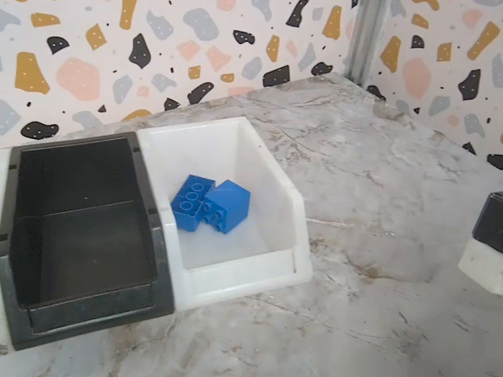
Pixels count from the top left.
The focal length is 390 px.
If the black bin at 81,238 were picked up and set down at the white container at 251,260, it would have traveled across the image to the right.
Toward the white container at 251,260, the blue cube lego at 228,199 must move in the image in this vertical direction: down.
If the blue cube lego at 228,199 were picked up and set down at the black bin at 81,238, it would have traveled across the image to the left.
